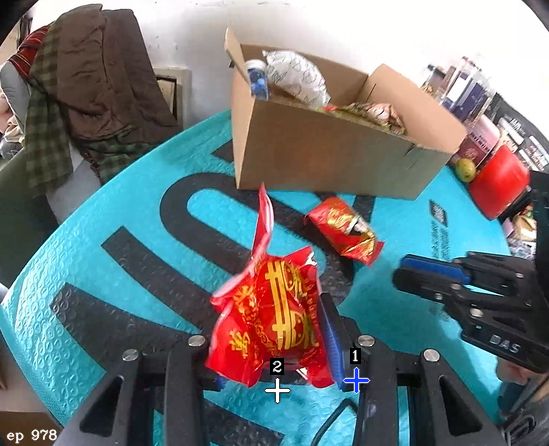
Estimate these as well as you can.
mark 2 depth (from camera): 10.7 centimetres.
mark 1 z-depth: 5.9 centimetres.
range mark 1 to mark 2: 7.2 centimetres.
